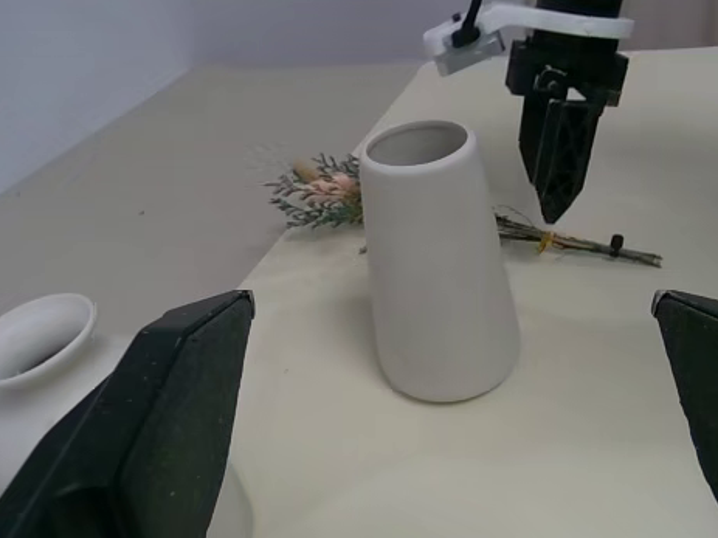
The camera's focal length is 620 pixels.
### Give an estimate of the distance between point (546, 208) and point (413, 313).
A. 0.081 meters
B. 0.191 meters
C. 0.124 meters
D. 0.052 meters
C

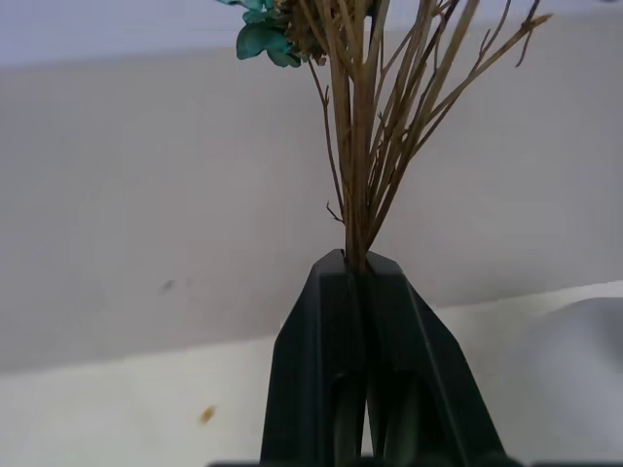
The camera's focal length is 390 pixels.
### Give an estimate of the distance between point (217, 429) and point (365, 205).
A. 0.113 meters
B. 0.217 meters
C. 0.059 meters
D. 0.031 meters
B

